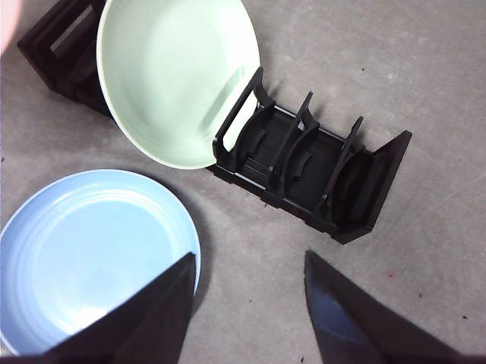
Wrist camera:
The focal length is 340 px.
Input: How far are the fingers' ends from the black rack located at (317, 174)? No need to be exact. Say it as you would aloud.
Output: twelve inches
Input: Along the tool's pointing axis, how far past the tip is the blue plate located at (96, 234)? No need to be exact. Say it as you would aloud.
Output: eight inches
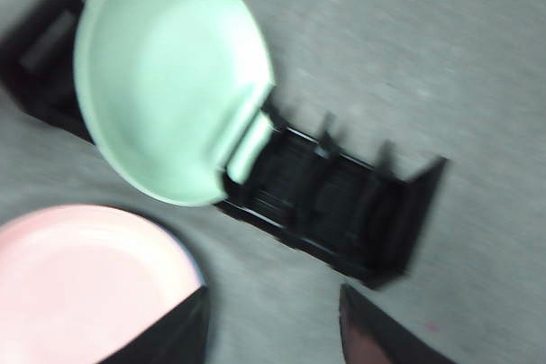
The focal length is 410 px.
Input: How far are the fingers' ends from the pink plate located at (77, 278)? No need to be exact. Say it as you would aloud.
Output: twelve inches
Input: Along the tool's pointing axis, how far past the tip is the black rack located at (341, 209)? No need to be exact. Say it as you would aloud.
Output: eleven inches
